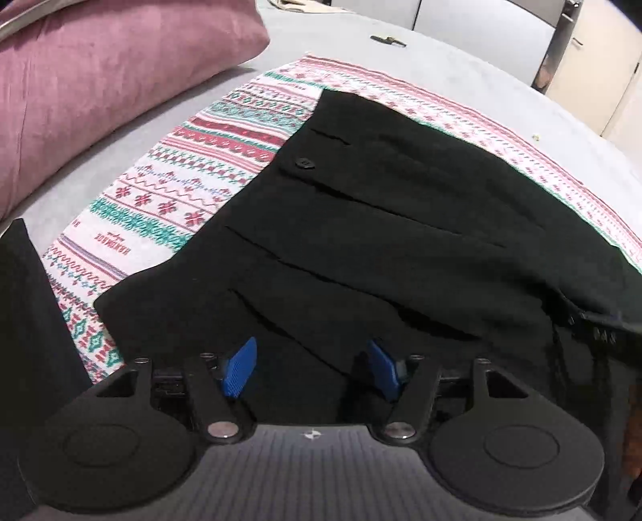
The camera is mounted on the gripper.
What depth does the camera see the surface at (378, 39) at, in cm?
About 58.4 cm
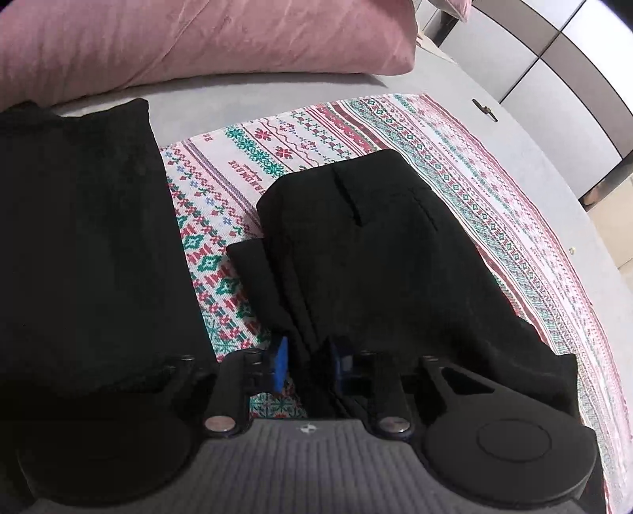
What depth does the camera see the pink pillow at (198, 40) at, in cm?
About 17.4 cm
